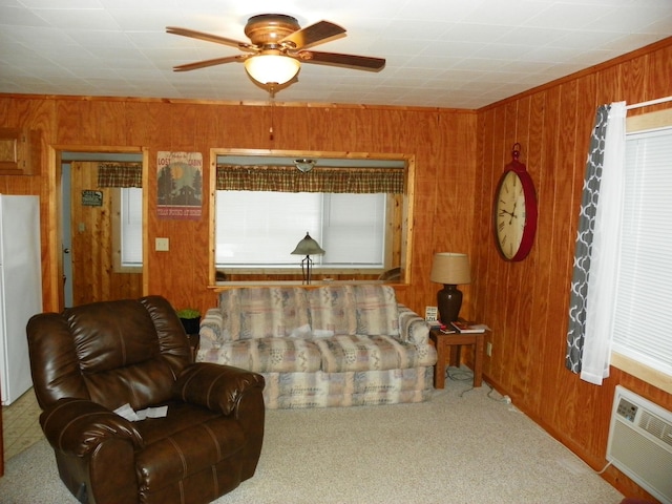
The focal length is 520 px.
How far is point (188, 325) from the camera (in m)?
4.457
